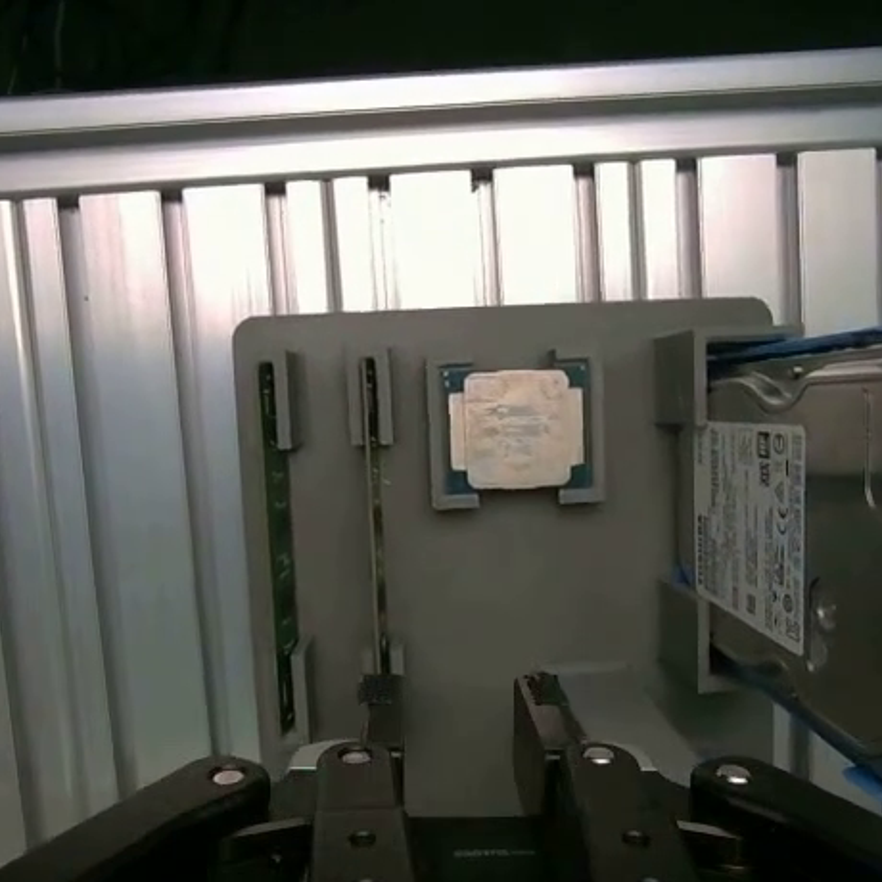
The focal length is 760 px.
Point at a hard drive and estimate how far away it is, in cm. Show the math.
Position in the image: (867, 589)
Opposite edges: (859, 343), (865, 765)
Size in the image = √((865 − 859)² + (765 − 343)²) = 422 px
Physical size ≈ 9.9 cm
Depth = focal length × physical size ÷ size in the image = 760 × 9.9 ÷ 422 = 17.8 cm
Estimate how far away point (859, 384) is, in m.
0.172
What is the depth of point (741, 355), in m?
0.243
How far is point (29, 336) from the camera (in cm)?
29.3
